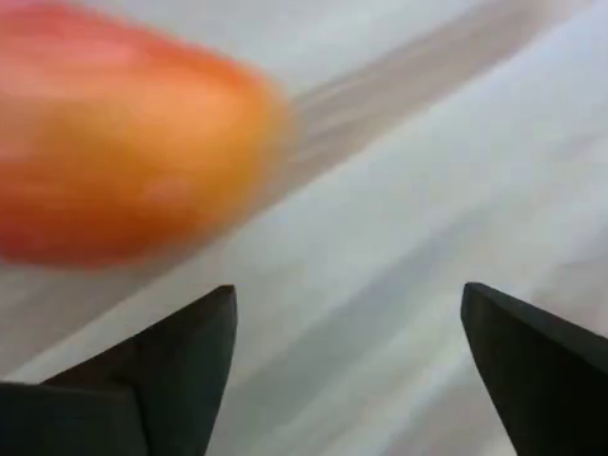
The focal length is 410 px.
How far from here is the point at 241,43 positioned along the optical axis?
0.488 feet

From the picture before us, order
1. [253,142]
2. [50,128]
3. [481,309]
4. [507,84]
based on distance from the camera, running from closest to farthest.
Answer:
1. [481,309]
2. [50,128]
3. [253,142]
4. [507,84]

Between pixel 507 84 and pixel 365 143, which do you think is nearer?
pixel 365 143

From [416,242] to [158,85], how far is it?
4.35 inches

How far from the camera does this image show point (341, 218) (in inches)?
6.14

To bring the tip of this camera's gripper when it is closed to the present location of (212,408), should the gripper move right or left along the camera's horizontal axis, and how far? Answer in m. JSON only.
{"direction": "left", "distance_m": 0.032}

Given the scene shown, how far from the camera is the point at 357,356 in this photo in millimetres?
154

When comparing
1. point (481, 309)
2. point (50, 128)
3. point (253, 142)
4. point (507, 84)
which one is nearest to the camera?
point (481, 309)

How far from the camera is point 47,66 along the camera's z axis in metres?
0.124

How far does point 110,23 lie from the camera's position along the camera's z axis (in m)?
0.136

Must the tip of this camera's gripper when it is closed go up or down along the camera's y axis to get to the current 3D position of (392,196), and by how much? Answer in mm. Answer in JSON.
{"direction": "up", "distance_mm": 33}

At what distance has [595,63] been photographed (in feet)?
0.667

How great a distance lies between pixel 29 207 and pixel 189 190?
0.149ft

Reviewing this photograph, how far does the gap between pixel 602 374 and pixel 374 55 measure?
14.1 cm

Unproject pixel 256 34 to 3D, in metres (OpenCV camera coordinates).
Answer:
(-0.017, -0.071, 0.151)

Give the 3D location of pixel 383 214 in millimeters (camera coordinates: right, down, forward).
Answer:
(31, -5, 162)

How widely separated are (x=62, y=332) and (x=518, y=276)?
0.585 feet

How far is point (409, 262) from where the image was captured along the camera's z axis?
0.164 metres

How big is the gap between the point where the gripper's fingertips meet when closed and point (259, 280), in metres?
0.046

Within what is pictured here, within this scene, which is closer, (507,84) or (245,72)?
(245,72)

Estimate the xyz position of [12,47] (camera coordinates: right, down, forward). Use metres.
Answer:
(-0.087, -0.053, 0.123)

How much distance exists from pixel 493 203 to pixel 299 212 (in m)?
0.089

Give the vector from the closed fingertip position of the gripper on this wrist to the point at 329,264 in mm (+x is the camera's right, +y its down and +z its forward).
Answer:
(-3, -7, 44)

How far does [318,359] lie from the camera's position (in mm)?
150

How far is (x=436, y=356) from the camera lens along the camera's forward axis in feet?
0.540

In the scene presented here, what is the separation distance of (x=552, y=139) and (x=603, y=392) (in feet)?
0.540

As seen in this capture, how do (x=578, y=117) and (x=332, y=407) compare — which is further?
(x=578, y=117)
